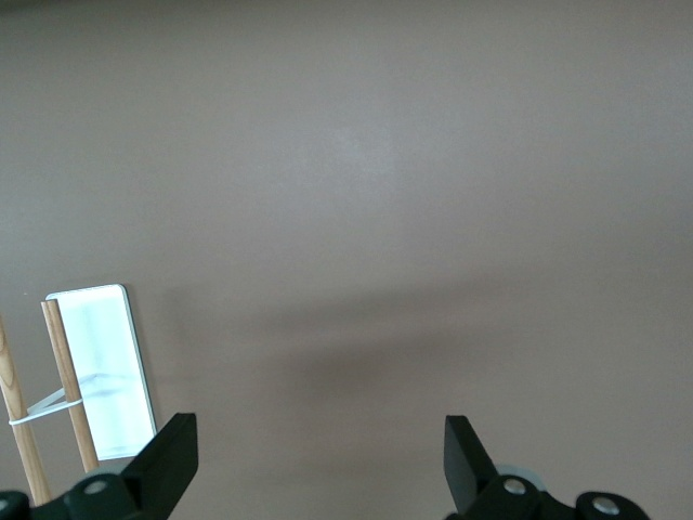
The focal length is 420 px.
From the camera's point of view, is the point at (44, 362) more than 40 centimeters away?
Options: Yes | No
Yes

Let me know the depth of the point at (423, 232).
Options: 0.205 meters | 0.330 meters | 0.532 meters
0.532 meters

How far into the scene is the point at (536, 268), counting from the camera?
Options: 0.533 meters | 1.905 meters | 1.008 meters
0.533 meters

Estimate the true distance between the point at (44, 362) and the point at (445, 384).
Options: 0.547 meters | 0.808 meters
0.547 meters

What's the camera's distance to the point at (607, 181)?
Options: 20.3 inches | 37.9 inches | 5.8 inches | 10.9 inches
20.3 inches

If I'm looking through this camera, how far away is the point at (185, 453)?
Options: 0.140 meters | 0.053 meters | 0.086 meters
0.140 meters

